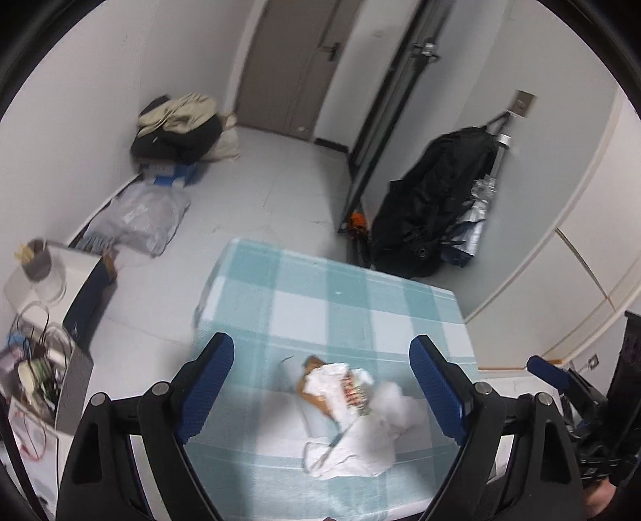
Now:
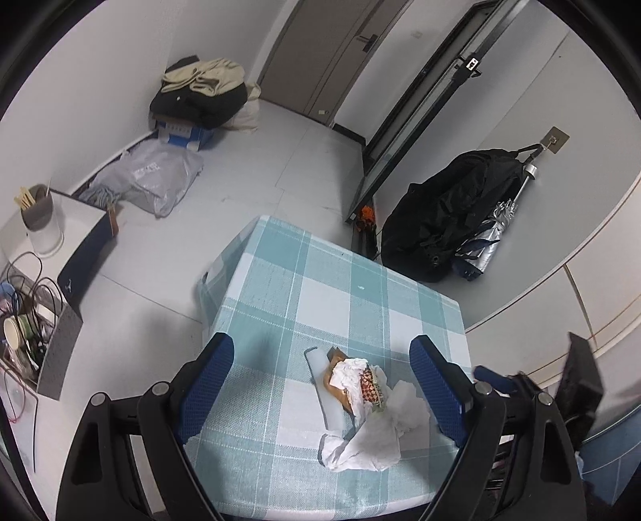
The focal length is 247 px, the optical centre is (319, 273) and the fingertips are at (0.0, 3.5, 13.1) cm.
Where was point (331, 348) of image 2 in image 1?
[309, 356]
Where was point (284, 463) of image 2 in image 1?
[266, 473]
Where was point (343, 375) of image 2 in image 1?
[319, 381]
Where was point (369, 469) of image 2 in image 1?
[362, 475]
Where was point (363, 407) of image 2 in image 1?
[347, 412]
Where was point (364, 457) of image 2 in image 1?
[353, 463]
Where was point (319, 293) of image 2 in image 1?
[294, 304]
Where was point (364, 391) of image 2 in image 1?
[347, 396]
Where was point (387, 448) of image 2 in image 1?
[379, 452]
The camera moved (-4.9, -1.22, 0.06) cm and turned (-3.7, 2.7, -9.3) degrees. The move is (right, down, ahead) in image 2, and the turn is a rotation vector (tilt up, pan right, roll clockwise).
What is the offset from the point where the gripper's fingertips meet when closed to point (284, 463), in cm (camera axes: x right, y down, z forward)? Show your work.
Same point in image 1: (266, 473)
Lens distortion: too large to triangulate
Estimated depth ≈ 16.6 cm
Right of the camera ≈ -3.1 cm
Down from the camera ≈ 16.6 cm
Offset = (right, down, depth) − fingertips = (-3.1, 16.6, 16.6) − (0.0, 3.5, 13.1) = (-3.1, 13.1, 3.5) cm
Between the fingers? no
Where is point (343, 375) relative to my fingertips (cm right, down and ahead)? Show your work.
Same point in image 1: (319, 381)
Lens distortion: small
With the camera's turn undone = (319, 381) rotated by (3.7, -2.7, 9.3) degrees = (292, 361)
Parallax in x = 292 − 343 = -51 px
Pixels from centre = 292 − 319 = -27 px
Depth = (focal length × move right − pixels from centre × move ahead) ÷ parallax = (247 × (-4.9) − (-27) × 0.06) ÷ (-51) = (-1210.3 − (-1.62)) ÷ (-51) = -1208.68 ÷ (-51) = 23.7 cm
Right of the camera ≈ 2.5 cm
Down from the camera ≈ 10.5 cm
Offset = (right, down, depth) − fingertips = (2.5, 10.5, 23.7) − (0.0, 3.5, 13.1) = (2.5, 7.0, 10.6) cm
Between the fingers? no
